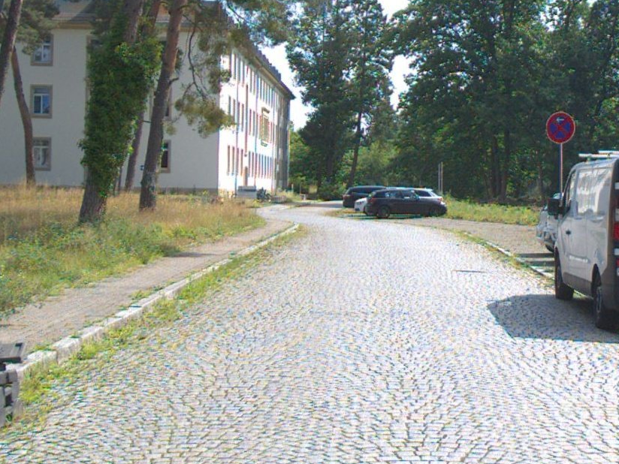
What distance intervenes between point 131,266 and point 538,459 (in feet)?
48.1

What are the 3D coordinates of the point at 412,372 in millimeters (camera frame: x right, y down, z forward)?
(808, 1058, 9581)

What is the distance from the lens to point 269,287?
17608 mm

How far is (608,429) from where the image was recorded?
740 cm

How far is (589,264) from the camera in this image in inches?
585

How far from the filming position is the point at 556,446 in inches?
274

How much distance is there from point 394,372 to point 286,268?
464 inches

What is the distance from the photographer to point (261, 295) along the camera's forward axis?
53.6 feet

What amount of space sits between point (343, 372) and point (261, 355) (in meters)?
1.27

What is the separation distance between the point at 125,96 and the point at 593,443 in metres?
22.1

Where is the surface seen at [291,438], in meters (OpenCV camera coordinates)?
(-0.10, 1.16, 7.25)

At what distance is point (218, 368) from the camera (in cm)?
997

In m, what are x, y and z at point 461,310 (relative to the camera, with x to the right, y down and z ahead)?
(1.82, 0.89, 14.43)

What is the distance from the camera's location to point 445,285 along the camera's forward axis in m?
18.0

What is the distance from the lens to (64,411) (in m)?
8.24

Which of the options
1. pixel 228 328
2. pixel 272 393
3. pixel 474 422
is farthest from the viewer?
pixel 228 328

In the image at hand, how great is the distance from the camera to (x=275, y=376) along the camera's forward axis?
9544 mm

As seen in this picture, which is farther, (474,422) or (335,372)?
(335,372)

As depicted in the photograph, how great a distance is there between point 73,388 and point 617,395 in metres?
4.06

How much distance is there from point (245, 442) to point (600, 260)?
8.01 meters

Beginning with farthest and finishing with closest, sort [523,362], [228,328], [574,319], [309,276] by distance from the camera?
[309,276], [574,319], [228,328], [523,362]

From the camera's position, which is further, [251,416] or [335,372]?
[335,372]
